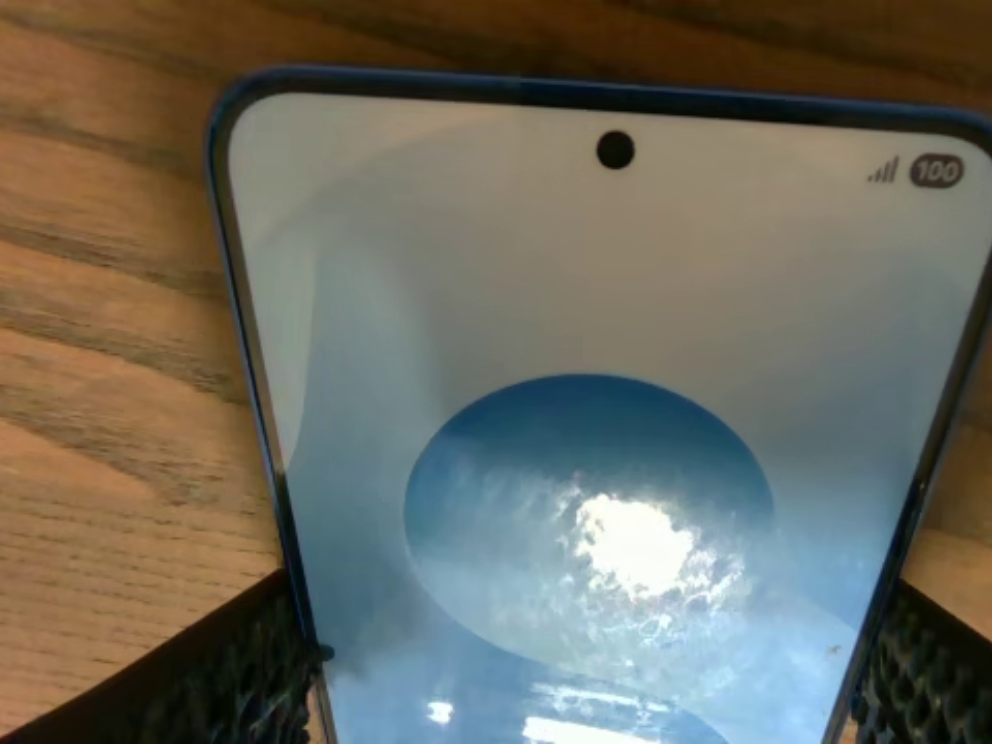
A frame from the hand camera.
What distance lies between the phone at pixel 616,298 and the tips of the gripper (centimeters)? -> 5.0 cm
